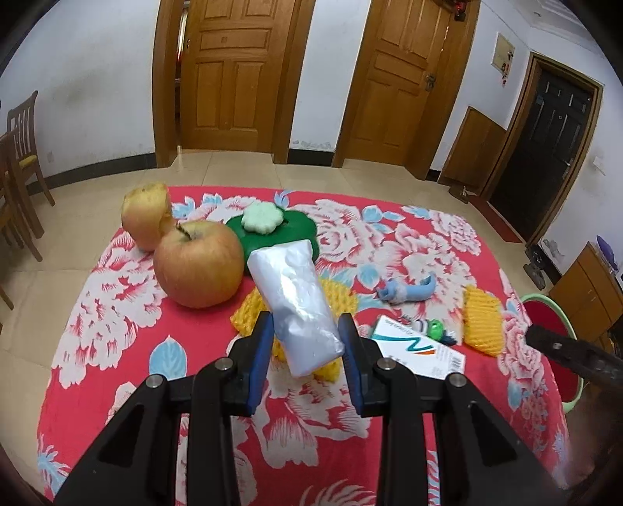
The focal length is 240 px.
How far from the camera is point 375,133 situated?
6.118ft

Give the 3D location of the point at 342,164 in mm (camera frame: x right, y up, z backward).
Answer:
(282, 780, -1879)

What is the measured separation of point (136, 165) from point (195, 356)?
1.872 metres

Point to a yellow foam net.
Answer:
(249, 315)

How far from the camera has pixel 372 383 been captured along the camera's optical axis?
0.072 metres

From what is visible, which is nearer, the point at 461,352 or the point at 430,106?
the point at 461,352

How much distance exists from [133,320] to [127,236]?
0.121 m

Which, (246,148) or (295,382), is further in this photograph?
(246,148)

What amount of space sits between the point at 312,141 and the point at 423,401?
1.792 metres

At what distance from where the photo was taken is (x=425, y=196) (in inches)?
69.38

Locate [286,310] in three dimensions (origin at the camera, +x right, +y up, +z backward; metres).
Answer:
(-0.011, -0.025, -0.112)

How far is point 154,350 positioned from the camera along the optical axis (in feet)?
0.472

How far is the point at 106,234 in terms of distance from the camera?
3.002 ft

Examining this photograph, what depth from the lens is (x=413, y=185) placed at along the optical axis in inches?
73.92

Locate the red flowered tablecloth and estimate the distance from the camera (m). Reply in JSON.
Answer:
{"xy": [117, 311], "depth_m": 0.157}

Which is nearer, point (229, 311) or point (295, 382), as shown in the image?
point (295, 382)

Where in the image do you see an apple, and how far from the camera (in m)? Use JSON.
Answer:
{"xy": [199, 264], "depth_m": 0.147}

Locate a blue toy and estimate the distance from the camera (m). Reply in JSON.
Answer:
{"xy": [408, 291], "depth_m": 0.208}

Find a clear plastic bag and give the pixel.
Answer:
(294, 299)

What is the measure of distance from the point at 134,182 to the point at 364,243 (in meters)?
1.680

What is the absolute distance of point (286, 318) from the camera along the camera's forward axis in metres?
0.111

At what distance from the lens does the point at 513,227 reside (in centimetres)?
189.0

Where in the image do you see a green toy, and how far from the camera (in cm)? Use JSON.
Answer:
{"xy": [270, 227], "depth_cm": 21.1}
